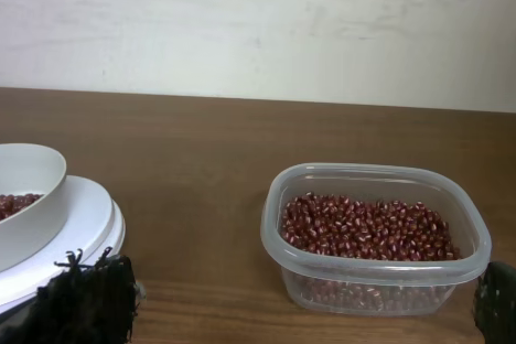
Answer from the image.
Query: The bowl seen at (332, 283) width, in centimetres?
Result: 15.4 centimeters.
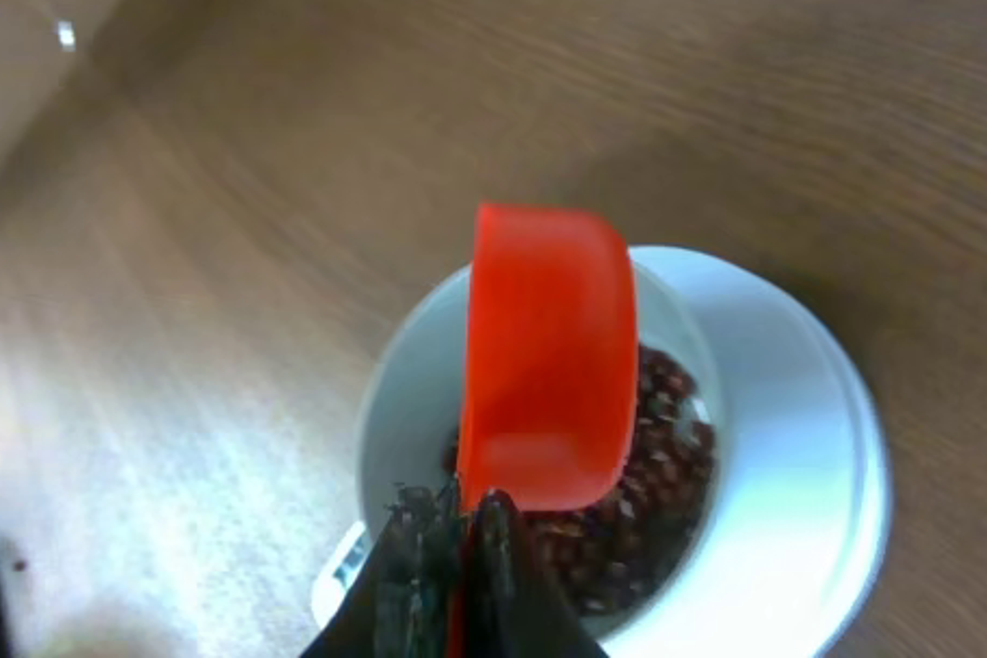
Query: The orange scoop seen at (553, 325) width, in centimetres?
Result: 2.6 centimeters.
